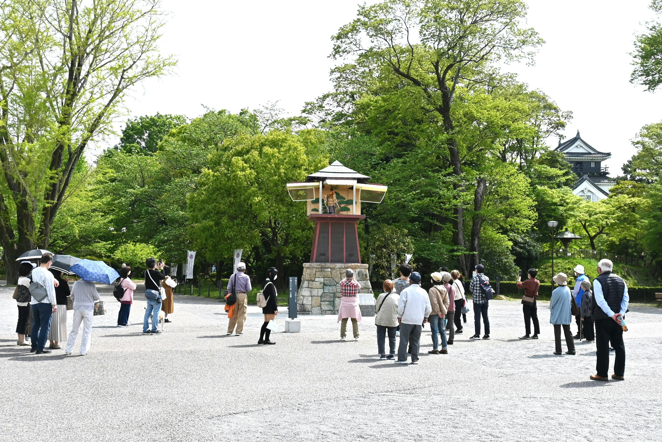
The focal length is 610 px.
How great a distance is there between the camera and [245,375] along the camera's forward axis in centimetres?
884

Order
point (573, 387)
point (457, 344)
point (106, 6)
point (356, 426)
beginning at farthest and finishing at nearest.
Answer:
point (106, 6), point (457, 344), point (573, 387), point (356, 426)

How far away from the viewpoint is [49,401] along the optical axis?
6.88 meters

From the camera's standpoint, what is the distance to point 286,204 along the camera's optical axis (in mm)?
31609

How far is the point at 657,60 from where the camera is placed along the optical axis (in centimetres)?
3332

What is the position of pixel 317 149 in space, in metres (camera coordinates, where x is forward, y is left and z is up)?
(34.53, 0.74, 4.00)

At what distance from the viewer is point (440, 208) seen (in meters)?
37.3

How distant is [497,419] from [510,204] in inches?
1307

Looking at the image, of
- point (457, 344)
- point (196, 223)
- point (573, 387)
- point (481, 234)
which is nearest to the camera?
point (573, 387)

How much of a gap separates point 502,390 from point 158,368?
5.05 meters

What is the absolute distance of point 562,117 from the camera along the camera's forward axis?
51165 mm

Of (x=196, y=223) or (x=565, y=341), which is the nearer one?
(x=565, y=341)

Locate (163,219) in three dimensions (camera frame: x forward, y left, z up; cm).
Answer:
(3965, 1081, 12)

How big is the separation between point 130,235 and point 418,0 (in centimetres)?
2346

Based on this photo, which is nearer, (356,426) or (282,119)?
(356,426)

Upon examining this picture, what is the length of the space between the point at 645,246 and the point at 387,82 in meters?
20.8

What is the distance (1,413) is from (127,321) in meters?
10.4

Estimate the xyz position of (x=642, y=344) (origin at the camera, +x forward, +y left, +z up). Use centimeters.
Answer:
(1375, -696, -276)

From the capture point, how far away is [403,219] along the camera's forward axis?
3566 centimetres

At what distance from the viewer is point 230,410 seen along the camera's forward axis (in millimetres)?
6608

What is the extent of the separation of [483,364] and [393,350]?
5.24 feet

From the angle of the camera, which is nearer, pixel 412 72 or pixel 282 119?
pixel 412 72

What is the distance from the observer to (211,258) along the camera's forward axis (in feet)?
111
